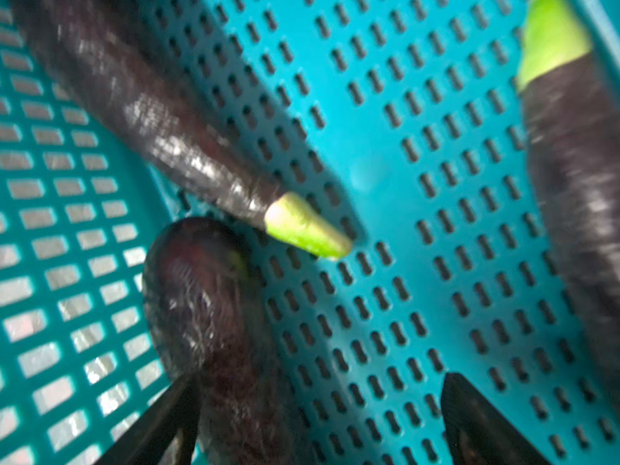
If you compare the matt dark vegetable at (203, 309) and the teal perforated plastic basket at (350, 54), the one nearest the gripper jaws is the matt dark vegetable.
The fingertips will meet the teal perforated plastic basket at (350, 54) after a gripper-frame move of 1.2 cm to the right, 8.7 cm up and 8.4 cm forward.
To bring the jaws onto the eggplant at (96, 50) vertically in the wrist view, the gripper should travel 8.9 cm up.
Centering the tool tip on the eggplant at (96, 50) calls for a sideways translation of 8.1 cm to the left.
